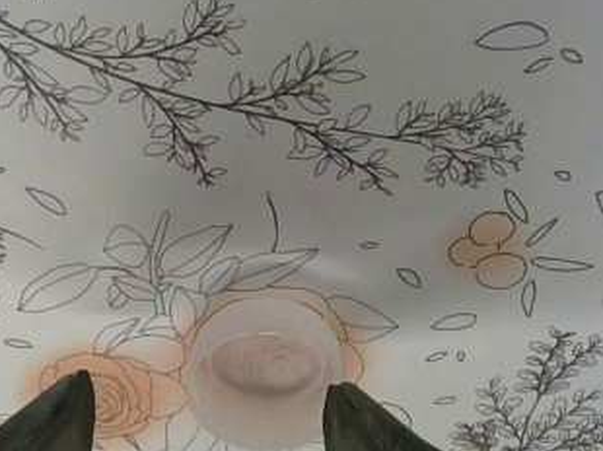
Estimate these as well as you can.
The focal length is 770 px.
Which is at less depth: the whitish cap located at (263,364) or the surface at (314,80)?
surface at (314,80)
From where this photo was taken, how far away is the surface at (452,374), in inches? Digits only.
7
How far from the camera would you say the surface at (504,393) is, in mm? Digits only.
169
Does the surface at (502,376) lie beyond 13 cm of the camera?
yes
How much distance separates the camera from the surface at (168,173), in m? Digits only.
0.14
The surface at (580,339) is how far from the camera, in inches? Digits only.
6
